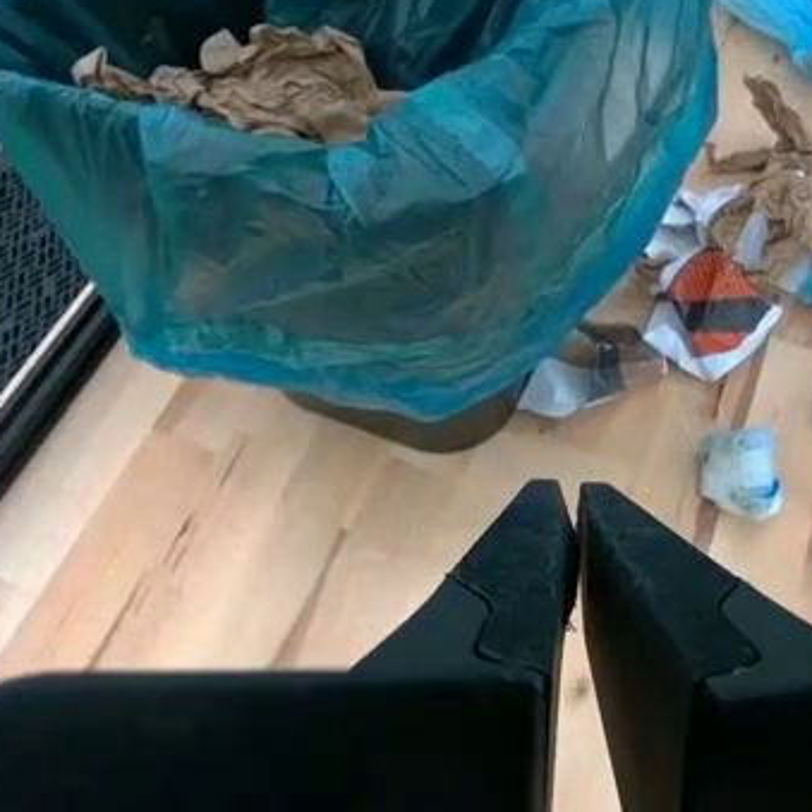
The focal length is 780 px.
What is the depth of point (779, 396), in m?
0.44
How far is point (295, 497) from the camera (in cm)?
41.3
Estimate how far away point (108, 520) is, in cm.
40.7
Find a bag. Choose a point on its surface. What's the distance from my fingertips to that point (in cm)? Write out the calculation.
Where the fingertips would meet: pixel (578, 525), depth: about 11.0 cm
Bag: pixel (370, 274), depth: about 22.0 cm
Ahead = object depth - fingertip depth = 22.0 - 11.0 = 11.0 cm
Right of the fingertips: about -4.9 cm
Down from the fingertips: about -5.2 cm
Total distance = sqrt(ahead^2 + right^2 + down^2) = sqrt(11.0^2 + (-4.9)^2 + (-5.2)^2) = 13.1 cm
